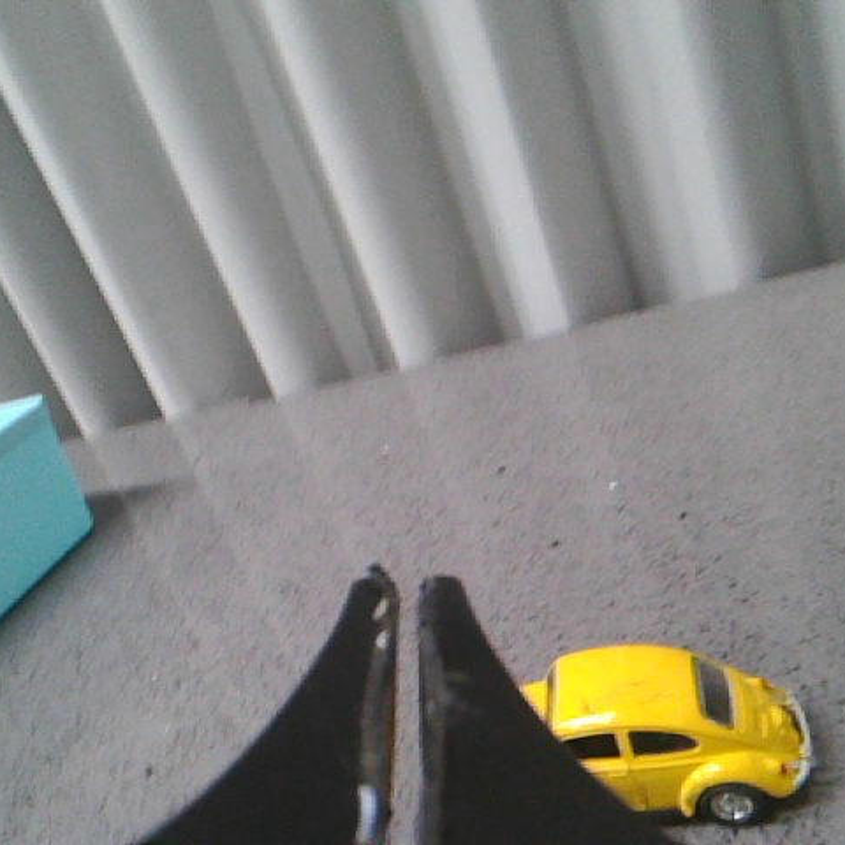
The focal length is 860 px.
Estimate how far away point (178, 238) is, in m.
0.740
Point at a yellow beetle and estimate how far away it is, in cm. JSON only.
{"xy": [690, 734], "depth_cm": 24.5}
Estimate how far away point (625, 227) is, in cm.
65.4
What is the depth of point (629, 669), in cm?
26.4
